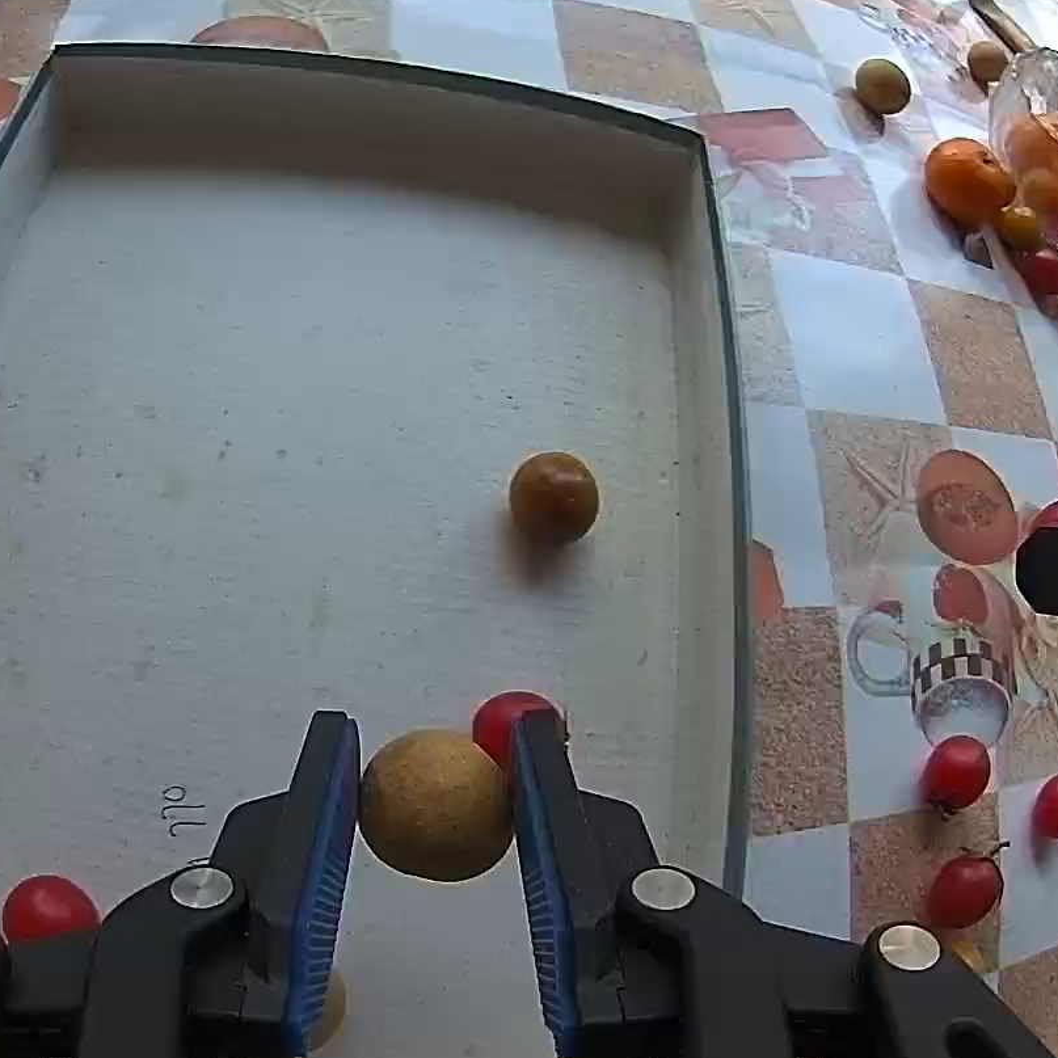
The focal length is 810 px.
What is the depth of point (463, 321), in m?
0.224
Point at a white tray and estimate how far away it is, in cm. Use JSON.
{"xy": [114, 445], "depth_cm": 19.9}
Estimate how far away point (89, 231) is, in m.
0.219
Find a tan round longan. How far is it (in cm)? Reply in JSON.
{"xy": [434, 804], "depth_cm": 11.4}
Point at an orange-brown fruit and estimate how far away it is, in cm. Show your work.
Location: (555, 498)
Edges: (554, 451), (554, 553)
Size in pixels = 553 - 451 = 102 px
True size: about 2.5 cm
Depth = focal length * true size / size in pixels = 810 * 2.5 / 102 = 19.9 cm
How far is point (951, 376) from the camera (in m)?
0.253
